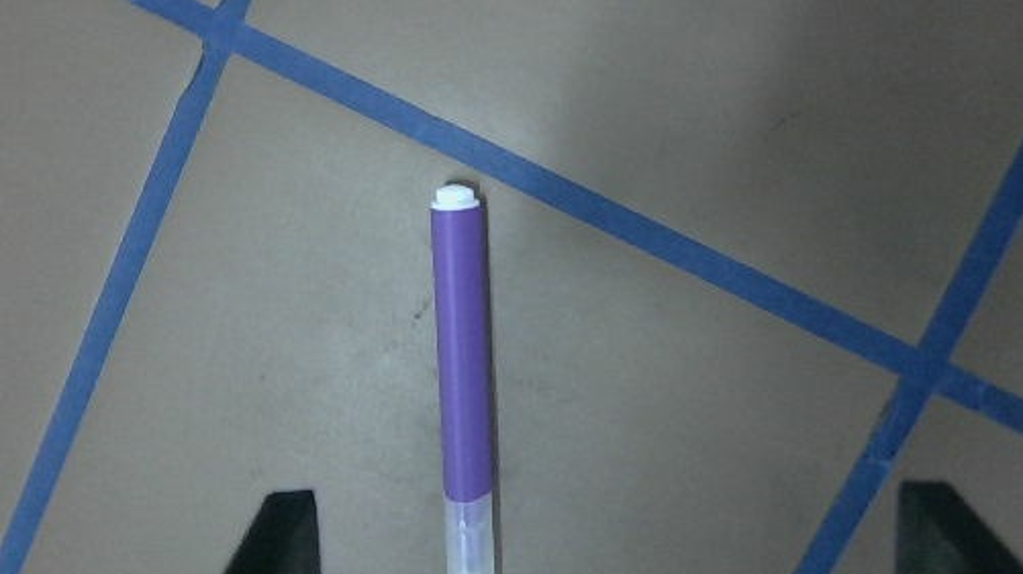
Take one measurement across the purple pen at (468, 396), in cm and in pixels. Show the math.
Physical size ≈ 1.6 cm
Edges: (439, 398), (488, 396)
Apparent size = sqrt((488 - 439)^2 + (398 - 396)^2) = 49 px
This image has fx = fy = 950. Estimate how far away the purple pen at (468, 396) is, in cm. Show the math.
Depth = focal length * physical size / apparent size = 950 * 1.6 / 49 = 31.0 cm
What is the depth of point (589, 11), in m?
0.29
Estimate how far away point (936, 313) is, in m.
0.29
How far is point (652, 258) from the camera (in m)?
0.29
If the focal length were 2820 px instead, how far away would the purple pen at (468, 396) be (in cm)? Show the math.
Depth = focal length * physical size / apparent size = 2820 * 1.6 / 49 = 92.1 cm
